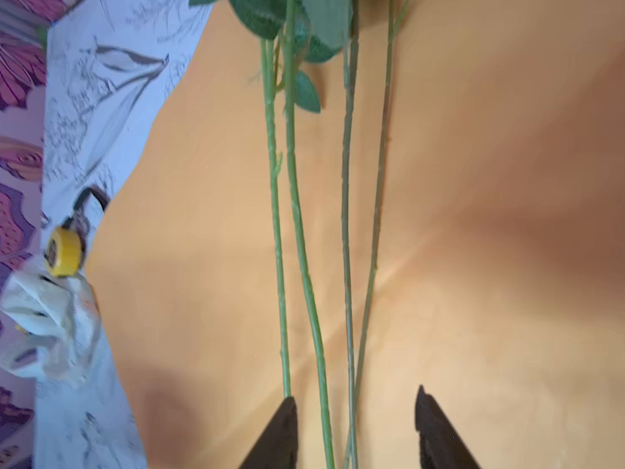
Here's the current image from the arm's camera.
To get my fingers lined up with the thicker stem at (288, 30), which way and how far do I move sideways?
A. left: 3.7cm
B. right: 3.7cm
A
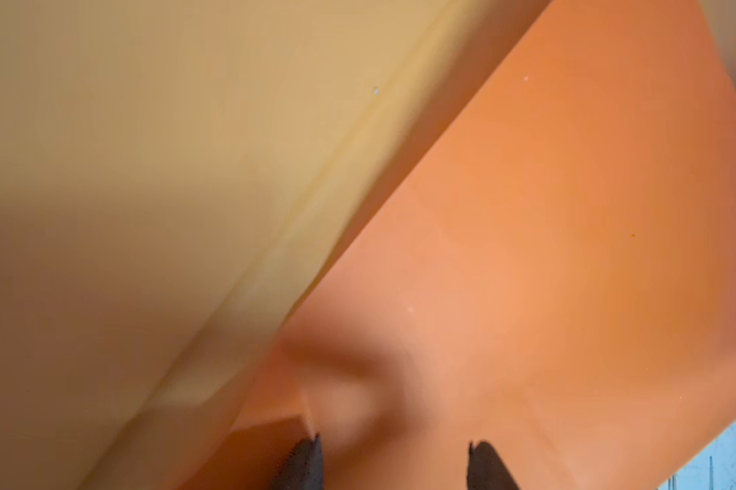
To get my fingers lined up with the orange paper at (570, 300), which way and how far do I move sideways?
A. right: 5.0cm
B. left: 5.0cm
A
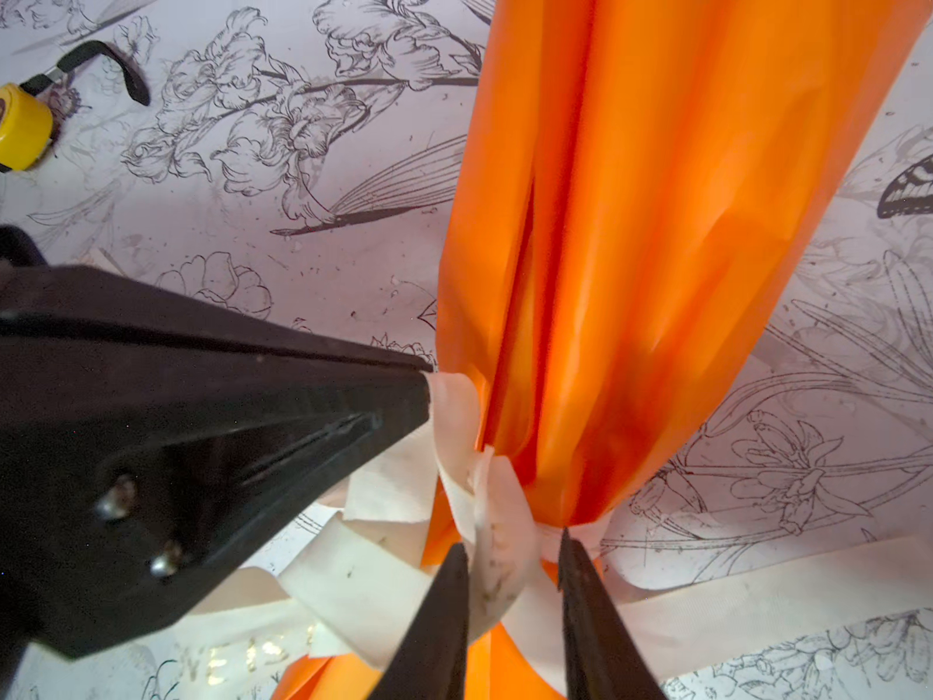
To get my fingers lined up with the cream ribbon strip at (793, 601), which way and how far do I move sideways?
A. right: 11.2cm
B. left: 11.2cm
A
